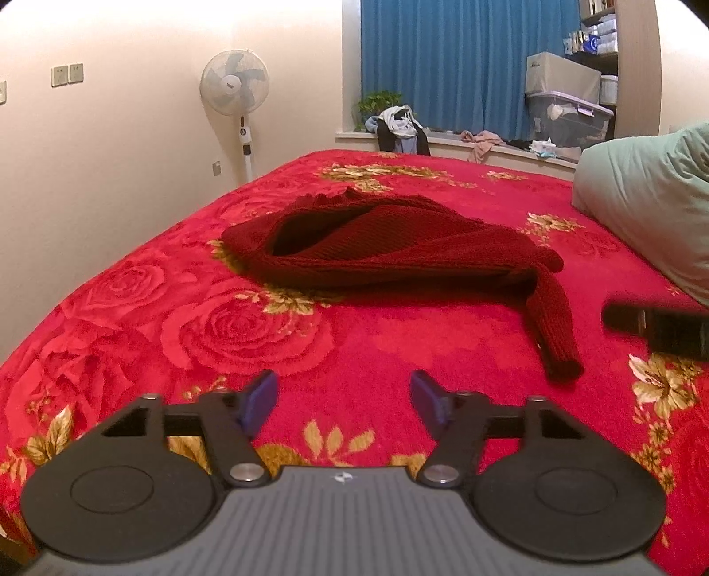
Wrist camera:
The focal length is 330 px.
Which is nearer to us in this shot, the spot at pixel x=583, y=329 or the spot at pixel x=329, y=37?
It's the spot at pixel x=583, y=329.

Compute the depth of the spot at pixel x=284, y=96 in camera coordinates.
Approximately 183.0 centimetres.

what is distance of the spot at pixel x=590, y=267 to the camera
Depth: 53.6 centimetres.

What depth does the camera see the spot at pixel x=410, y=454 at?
Roughly 23.5 centimetres.

